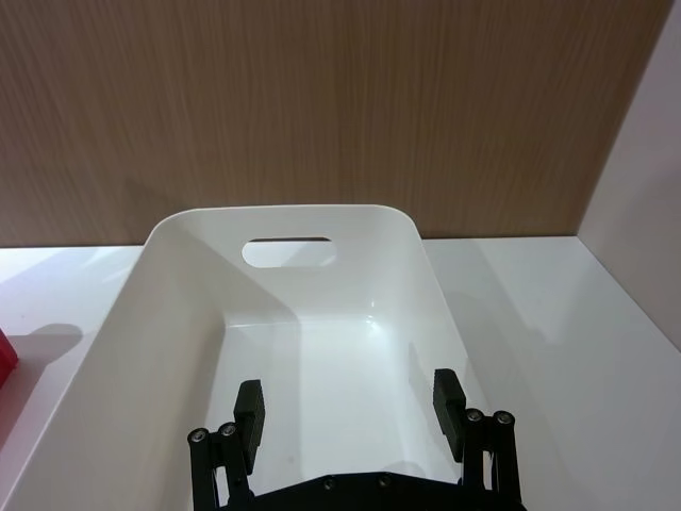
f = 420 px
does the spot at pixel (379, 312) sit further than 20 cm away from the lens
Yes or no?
Yes
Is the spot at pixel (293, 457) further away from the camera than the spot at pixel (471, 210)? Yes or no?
No
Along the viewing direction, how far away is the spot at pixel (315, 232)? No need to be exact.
34 cm
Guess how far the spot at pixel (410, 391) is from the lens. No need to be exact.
32 cm
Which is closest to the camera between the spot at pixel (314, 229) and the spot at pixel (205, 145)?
The spot at pixel (314, 229)
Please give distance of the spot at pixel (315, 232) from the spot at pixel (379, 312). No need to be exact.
10 cm
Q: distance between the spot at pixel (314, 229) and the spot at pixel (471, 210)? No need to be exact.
23 cm
